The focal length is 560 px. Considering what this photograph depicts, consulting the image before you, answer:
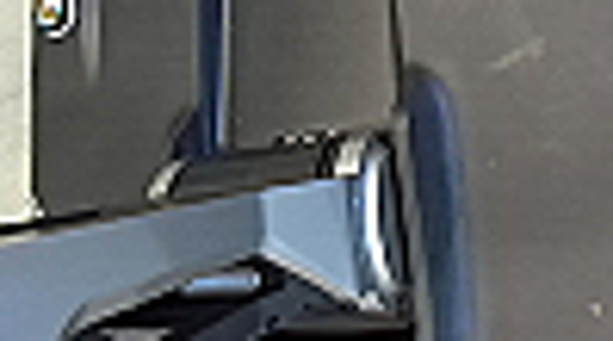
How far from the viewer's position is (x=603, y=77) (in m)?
0.361

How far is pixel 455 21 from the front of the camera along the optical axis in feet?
1.325

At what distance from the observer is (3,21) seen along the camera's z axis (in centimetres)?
101.3

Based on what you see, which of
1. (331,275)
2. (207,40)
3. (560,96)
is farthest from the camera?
(207,40)

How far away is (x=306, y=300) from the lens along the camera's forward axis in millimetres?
332

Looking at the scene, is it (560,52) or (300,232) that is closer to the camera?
(300,232)

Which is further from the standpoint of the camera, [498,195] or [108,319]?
[498,195]

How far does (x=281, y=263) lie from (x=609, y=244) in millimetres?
212

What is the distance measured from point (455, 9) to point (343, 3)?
118mm

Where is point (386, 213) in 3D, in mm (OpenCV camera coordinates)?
(53, 28, 363)

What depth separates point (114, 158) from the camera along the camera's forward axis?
558 millimetres

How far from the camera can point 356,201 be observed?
1.145ft

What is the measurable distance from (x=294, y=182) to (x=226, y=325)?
0.102 m

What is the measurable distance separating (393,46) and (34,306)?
347 millimetres

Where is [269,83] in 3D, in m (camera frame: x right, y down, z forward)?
(-0.034, -0.081, 0.518)

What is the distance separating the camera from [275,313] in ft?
1.023

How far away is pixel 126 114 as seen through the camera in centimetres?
55.3

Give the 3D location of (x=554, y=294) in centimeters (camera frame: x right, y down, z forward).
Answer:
(16.2, 8.1, 36.2)

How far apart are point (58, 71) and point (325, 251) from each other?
1.357ft

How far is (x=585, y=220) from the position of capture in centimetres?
35.9

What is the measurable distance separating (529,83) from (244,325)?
24.9 centimetres

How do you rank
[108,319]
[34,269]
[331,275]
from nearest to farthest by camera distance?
[34,269] → [108,319] → [331,275]

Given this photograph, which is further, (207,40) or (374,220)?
(207,40)
